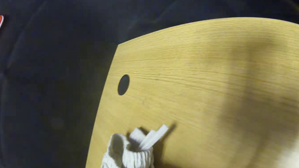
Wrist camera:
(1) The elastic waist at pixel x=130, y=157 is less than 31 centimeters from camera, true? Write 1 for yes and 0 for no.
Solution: 1
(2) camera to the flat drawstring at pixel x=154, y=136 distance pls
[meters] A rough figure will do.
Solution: The flat drawstring at pixel x=154, y=136 lies at roughly 0.18 meters from the camera.
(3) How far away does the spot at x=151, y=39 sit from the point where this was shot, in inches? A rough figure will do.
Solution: The z-distance from the camera to the spot at x=151, y=39 is 12 inches.
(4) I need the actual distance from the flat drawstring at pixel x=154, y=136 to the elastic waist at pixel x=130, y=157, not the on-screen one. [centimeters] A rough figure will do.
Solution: Straight-line distance, the flat drawstring at pixel x=154, y=136 to the elastic waist at pixel x=130, y=157: 4 centimeters.
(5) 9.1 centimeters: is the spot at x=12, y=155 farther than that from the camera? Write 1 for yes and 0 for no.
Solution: 1
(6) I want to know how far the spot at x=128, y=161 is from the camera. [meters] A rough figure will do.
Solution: The distance between the lens and the spot at x=128, y=161 is 0.15 meters.
